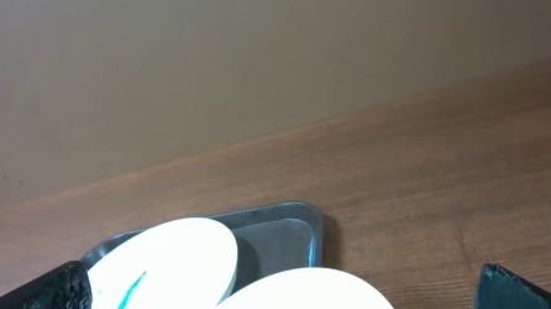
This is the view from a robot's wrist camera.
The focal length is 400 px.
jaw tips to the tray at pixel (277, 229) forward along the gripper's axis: 26.7 cm
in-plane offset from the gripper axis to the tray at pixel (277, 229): left 0.8 cm; down 19.2 cm
